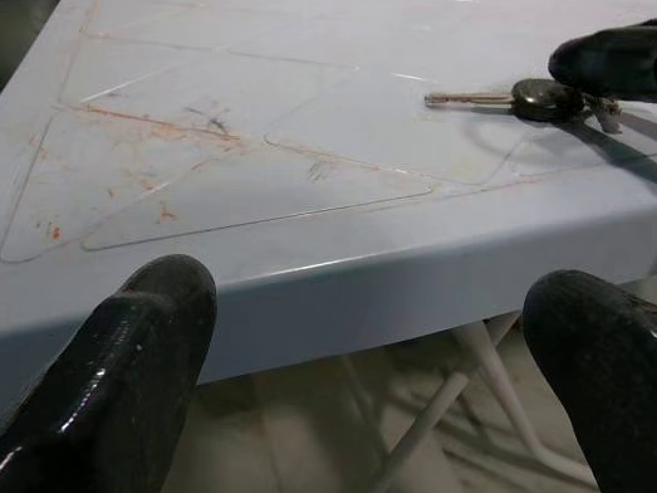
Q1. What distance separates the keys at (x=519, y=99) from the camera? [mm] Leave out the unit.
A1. 259

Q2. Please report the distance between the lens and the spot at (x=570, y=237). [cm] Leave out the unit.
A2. 19.7

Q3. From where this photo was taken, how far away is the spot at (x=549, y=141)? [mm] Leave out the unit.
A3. 244

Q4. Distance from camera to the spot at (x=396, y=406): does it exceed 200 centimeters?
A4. No.

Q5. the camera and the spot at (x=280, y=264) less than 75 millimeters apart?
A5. No.

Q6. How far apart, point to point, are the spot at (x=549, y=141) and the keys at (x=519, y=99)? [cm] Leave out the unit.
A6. 3.0

